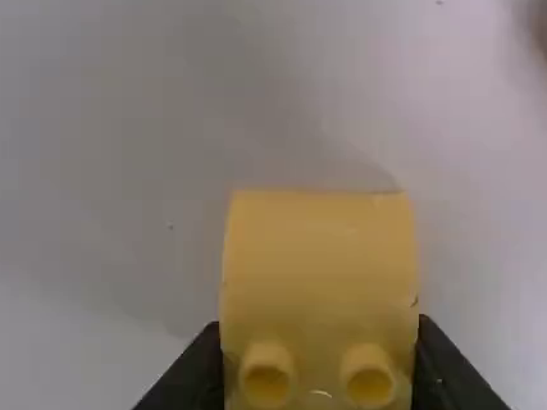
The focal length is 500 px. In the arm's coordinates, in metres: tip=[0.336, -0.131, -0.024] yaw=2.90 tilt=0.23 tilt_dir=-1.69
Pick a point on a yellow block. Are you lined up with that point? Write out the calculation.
Yellow block: pixel (319, 267)
Where the gripper would land: (319, 345)
Error right in the image ≈ 0.000 m
Error up in the image ≈ 0.024 m
Image right, in the arm's axes = (cos(yaw), sin(yaw)) = (cos(2.90), sin(2.90)) = (-0.971, 0.239)
Image up, in the arm's axes = (-sin(yaw), cos(yaw)) = (-0.239, -0.971)
Move = error right * image right + error up * image up = 0.000 * (-0.971, 0.239) + 0.024 * (-0.239, -0.971) = (-0.006, -0.023) m
Goal = tip + move = (0.336, -0.131) + (-0.006, -0.023) = (0.330, -0.154) m
Distance to move = sqrt((-0.006)^2 + (-0.023)^2) = 0.024 m
Lined up (within 0.02 m)? 0.024 >= 0.02, so no
